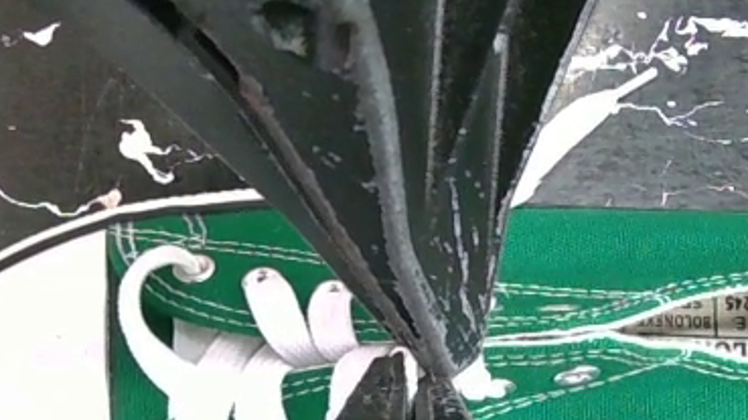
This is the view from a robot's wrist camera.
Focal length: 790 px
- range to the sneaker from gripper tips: 6.5 cm
